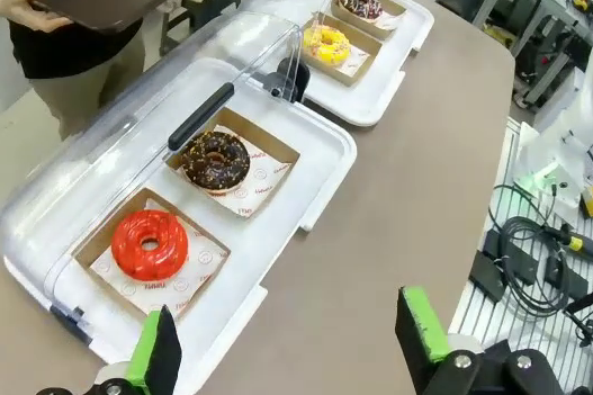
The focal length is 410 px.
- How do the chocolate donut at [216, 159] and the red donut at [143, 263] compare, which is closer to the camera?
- the red donut
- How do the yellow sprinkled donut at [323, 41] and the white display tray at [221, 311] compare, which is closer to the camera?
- the white display tray
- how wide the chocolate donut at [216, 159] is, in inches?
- 3.5 in
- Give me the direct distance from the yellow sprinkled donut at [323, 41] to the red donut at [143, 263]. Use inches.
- 20.1 in
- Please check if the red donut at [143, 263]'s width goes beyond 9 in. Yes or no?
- no
